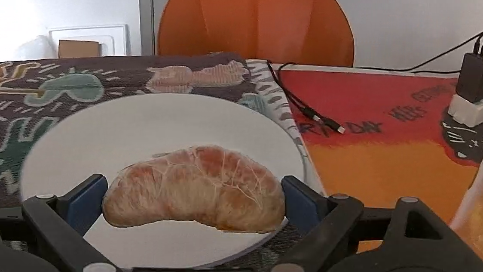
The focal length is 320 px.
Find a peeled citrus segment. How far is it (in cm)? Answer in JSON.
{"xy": [195, 194], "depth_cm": 12.3}
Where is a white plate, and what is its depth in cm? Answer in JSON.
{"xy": [169, 119], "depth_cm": 30.3}
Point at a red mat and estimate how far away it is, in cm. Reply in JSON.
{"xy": [379, 119], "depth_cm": 36.3}
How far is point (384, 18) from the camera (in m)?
0.911
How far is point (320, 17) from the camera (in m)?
0.730
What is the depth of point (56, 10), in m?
1.656
